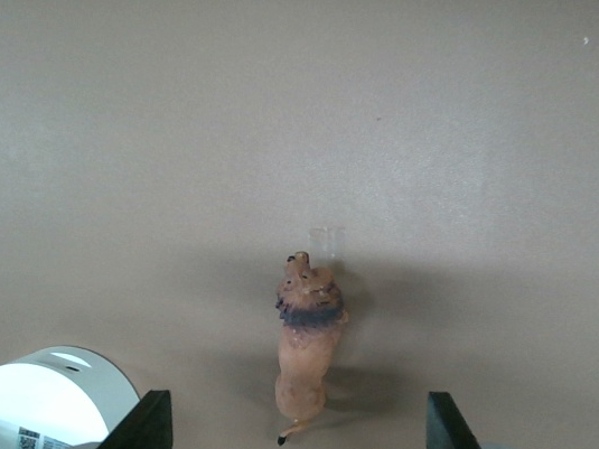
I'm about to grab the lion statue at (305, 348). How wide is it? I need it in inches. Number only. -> 1.2
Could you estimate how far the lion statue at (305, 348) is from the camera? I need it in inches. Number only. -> 8.6
